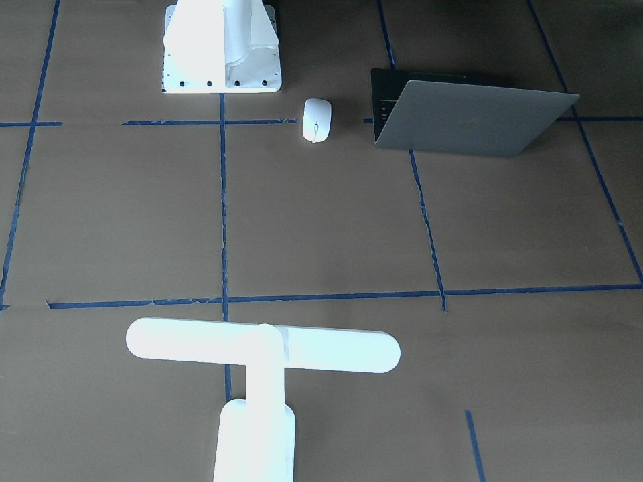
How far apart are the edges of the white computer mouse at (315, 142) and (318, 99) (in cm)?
10.9
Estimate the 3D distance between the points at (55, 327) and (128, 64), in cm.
61.2
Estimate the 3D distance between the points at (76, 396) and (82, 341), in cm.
9.1
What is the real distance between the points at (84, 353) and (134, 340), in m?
0.377
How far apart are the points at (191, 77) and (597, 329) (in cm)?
94.7
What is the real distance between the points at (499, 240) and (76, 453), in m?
0.854
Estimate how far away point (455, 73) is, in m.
1.078
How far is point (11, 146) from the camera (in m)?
0.955
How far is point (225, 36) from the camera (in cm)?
95.0
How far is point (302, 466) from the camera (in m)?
0.725
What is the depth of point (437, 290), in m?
0.862
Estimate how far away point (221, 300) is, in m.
0.835
